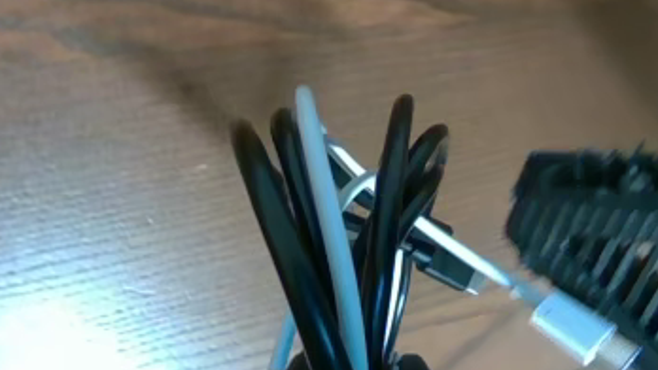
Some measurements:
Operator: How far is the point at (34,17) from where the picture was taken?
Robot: It's 24.0 centimeters away.
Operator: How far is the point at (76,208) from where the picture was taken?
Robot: It's 26.0 centimeters away.
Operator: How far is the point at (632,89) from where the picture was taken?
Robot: It's 40.0 centimeters away.
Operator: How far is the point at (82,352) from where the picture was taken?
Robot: It's 27.2 centimeters away.
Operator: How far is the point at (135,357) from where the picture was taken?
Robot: It's 28.3 centimeters away.
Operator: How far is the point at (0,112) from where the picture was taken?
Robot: It's 24.1 centimeters away.
